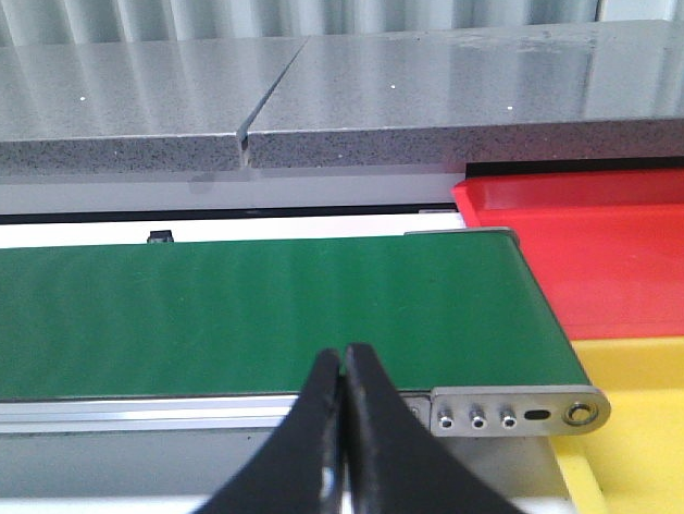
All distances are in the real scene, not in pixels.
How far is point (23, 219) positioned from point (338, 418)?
0.612m

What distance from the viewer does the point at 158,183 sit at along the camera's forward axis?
0.558 metres

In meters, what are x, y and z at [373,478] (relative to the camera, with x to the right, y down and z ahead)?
(0.004, 0.028, 0.070)

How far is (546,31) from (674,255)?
0.629 metres

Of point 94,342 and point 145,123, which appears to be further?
point 145,123

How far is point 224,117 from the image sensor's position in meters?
0.562

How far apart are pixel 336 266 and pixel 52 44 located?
1.027m

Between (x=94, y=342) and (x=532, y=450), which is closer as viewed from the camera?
(x=532, y=450)

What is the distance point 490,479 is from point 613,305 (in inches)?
7.93

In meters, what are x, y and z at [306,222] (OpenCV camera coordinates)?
(-0.037, -0.036, 0.557)

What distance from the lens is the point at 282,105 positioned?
1.959 feet

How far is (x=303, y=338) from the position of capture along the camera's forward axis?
0.944ft

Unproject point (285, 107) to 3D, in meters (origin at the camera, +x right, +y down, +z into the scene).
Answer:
(-0.062, -0.165, 0.588)

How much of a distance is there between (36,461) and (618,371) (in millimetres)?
331

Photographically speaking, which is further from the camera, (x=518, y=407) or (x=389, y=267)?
(x=389, y=267)

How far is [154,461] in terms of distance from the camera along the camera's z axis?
0.908 feet

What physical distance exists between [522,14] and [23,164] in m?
0.909

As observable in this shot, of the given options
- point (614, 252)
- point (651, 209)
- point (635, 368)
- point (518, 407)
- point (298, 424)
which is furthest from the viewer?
point (651, 209)

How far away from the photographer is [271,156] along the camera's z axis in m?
0.524

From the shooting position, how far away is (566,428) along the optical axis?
0.827 ft

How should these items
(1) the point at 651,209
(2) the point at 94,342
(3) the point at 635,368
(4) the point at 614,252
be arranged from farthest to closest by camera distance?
1. (1) the point at 651,209
2. (4) the point at 614,252
3. (3) the point at 635,368
4. (2) the point at 94,342

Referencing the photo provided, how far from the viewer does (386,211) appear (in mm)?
571

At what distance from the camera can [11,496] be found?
0.293 m
